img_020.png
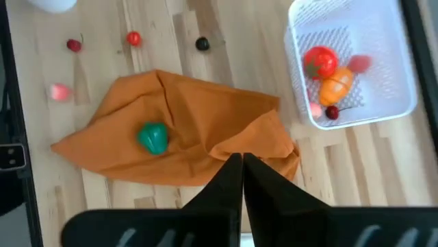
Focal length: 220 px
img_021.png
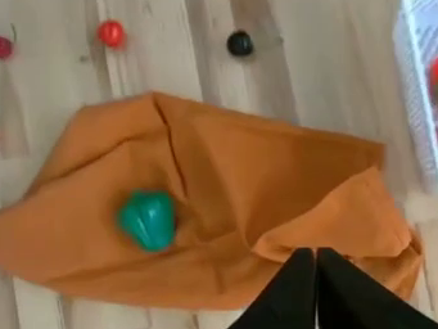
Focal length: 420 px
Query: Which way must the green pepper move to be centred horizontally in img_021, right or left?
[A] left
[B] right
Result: B
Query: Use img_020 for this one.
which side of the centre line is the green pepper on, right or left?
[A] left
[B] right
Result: A
